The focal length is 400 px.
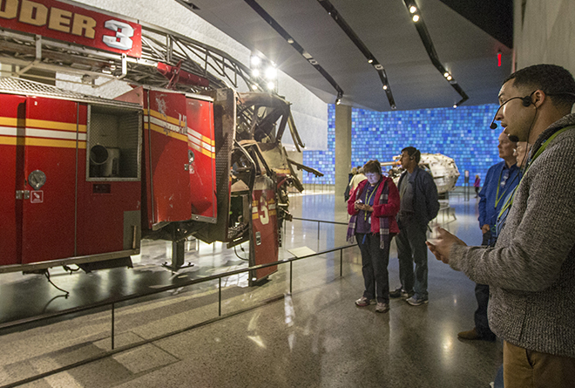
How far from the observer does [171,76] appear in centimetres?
621

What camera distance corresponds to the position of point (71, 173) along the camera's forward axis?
13.9 ft

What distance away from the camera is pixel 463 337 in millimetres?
4175

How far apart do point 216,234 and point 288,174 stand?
188 centimetres

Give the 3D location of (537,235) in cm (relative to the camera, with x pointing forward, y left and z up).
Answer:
(133, -82, -13)

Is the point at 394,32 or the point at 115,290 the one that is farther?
the point at 394,32

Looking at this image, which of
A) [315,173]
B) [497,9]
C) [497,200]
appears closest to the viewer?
[497,200]

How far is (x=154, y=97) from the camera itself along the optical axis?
4847mm

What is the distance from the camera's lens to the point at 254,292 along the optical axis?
580cm

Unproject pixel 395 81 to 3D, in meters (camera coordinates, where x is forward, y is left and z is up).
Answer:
(16.23, -4.38, 4.60)

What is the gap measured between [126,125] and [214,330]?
8.65 feet

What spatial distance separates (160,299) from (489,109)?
2605cm

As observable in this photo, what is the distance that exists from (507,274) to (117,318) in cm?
448

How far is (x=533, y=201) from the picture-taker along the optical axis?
137cm

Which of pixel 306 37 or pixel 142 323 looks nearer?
pixel 142 323

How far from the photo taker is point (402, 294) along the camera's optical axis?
5496 millimetres

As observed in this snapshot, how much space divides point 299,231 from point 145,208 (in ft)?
22.6

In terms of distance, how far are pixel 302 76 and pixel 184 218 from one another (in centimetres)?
1219

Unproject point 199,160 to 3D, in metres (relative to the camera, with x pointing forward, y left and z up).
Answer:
(5.39, 1.20, 0.45)

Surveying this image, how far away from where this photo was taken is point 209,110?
5540mm

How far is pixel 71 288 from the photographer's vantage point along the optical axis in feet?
19.1

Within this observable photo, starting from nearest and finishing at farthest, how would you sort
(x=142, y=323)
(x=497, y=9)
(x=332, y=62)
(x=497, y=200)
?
(x=497, y=200), (x=142, y=323), (x=497, y=9), (x=332, y=62)

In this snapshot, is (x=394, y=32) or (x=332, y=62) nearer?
(x=394, y=32)
